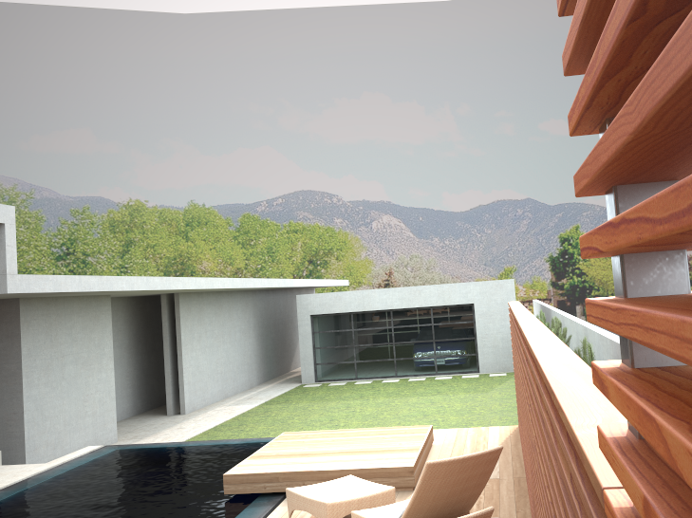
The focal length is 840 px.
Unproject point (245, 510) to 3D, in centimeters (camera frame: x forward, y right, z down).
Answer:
(831, -98, 245)

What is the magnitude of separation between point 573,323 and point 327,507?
11.8 meters

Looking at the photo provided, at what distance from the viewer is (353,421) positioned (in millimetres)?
17585

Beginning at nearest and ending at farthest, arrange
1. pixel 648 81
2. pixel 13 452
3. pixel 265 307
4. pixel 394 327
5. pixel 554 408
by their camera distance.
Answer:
pixel 648 81, pixel 554 408, pixel 13 452, pixel 394 327, pixel 265 307

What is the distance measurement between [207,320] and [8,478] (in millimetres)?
11978

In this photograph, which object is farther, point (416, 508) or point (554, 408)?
point (416, 508)

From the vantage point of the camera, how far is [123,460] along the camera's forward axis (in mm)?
11621

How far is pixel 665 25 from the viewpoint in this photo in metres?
0.66

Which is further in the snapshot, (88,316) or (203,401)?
(203,401)

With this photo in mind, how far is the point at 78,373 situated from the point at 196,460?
5.55 m

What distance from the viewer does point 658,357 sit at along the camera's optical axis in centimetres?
102

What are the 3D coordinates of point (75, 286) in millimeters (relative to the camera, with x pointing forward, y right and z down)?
(12858, -4092, 418)

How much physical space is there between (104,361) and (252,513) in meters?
9.54

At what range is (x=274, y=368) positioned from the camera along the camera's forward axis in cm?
2911

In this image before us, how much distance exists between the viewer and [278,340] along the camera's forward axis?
29.9 meters

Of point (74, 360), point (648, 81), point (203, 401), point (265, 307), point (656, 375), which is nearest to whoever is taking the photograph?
point (648, 81)

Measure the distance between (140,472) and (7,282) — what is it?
3.04 meters

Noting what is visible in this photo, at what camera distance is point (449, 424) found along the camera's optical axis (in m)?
16.2

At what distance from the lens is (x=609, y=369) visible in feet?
3.37

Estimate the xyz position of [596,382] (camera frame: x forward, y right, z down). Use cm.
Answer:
(109, 33, 16)

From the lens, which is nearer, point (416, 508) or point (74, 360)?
point (416, 508)

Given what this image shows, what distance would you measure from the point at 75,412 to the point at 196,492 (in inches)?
282

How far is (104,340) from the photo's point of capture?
55.6ft
